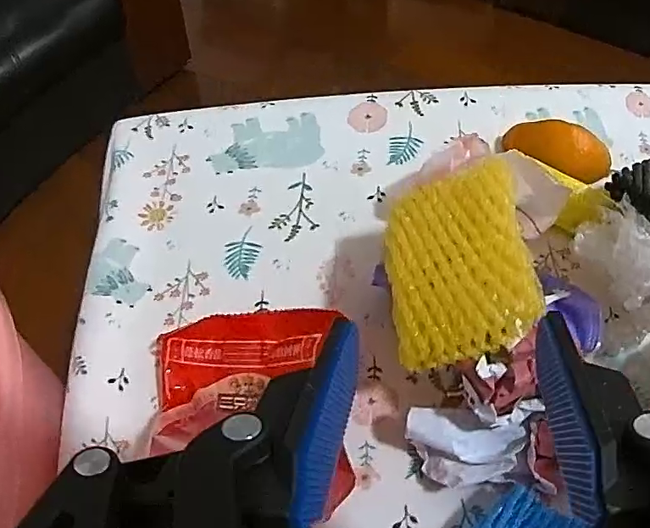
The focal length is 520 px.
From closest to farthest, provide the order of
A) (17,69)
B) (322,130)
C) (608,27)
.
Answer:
(322,130) → (17,69) → (608,27)

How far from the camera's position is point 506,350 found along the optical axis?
0.17 m

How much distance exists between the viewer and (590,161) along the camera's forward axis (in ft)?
0.83

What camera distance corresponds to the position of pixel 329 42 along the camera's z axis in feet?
4.18

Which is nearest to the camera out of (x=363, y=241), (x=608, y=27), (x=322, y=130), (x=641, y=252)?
(x=641, y=252)

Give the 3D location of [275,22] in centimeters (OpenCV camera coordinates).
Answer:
(-16.7, -67.2, 137.2)

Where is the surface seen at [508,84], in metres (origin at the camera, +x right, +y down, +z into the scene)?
(0.415, -0.415, 1.100)

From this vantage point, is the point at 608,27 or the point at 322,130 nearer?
the point at 322,130

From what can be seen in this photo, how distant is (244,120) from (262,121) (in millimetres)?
11

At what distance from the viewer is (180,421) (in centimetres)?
20.0

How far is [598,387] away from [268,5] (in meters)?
1.59

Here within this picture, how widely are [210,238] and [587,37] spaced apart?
4.400 ft

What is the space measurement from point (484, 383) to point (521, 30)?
134.9cm

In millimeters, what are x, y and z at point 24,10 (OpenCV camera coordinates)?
(-678, -488, 885)

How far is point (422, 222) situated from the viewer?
0.20m

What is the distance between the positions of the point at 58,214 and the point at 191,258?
0.88 metres

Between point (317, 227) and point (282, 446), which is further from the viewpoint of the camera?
point (317, 227)

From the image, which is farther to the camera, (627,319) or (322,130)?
(322,130)

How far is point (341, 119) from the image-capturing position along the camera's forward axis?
30.2 cm

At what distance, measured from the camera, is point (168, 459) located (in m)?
0.09

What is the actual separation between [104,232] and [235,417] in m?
0.21

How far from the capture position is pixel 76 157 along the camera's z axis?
108.7 cm

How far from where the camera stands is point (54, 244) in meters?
0.94
